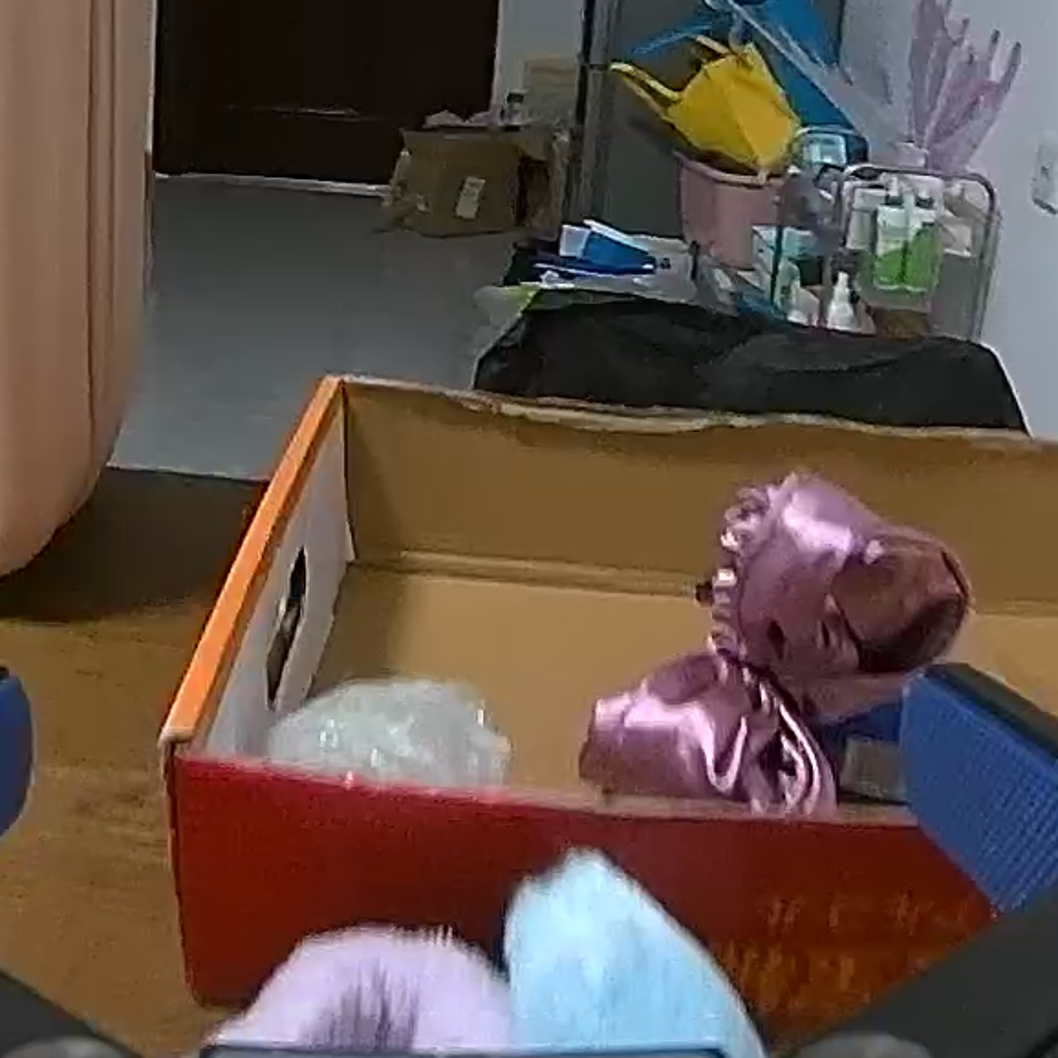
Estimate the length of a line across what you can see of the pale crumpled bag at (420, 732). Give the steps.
Actual span ~ 5.0 cm
Endpoints: (279, 716), (507, 742)
Apparent span = sqrt((507 - 279)**2 + (742 - 716)**2) = 229 px
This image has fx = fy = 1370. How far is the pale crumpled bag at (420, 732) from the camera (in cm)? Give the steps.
Distance from the camera = focal length * actual span / apparent span = 1370 * 5.0 / 229 = 29.9 cm
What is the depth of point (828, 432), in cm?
45.3
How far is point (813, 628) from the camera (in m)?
0.314
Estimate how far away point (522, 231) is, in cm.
414.7
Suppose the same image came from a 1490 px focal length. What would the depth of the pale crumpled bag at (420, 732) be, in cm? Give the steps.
Distance from the camera = focal length * actual span / apparent span = 1490 * 5.0 / 229 = 32.5 cm
